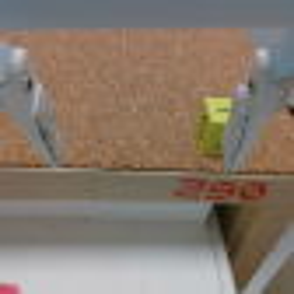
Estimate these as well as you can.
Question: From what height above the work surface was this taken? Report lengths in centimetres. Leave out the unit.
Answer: 20.8

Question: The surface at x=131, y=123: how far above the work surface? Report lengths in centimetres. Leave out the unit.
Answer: 0.0

